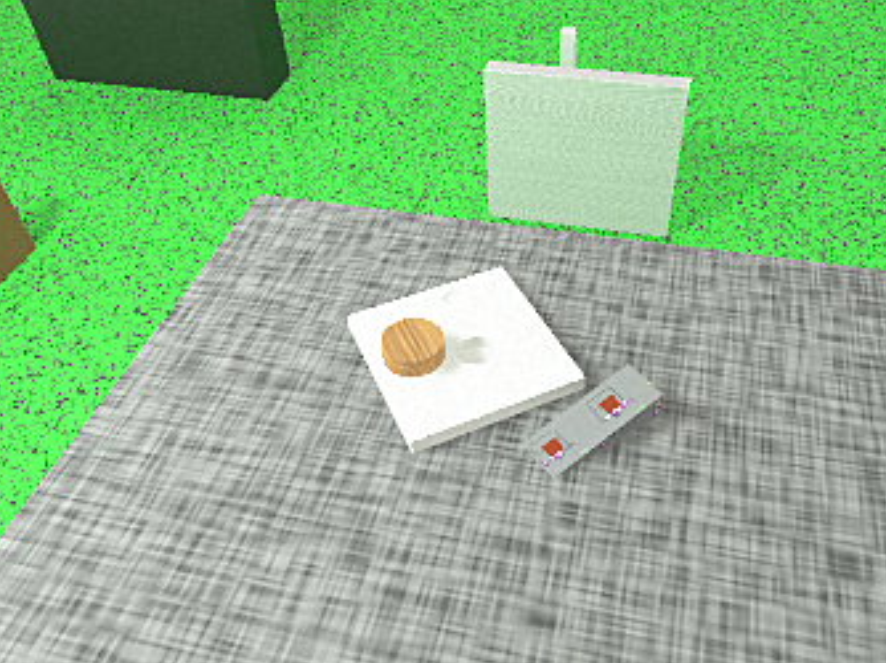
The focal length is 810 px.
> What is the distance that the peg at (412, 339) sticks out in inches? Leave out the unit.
0.7
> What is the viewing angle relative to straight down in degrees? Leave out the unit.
46
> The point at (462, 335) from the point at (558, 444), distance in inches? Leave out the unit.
5.4
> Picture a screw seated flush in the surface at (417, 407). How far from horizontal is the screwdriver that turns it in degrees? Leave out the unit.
90
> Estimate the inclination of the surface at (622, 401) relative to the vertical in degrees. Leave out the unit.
76
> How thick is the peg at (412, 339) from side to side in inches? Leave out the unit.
2.1
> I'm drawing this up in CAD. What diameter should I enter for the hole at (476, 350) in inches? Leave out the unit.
1.3
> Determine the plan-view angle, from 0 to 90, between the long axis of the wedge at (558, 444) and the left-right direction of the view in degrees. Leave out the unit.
31
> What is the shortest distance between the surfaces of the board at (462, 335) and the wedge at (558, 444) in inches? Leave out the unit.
0.7
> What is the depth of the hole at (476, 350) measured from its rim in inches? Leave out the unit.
0.4
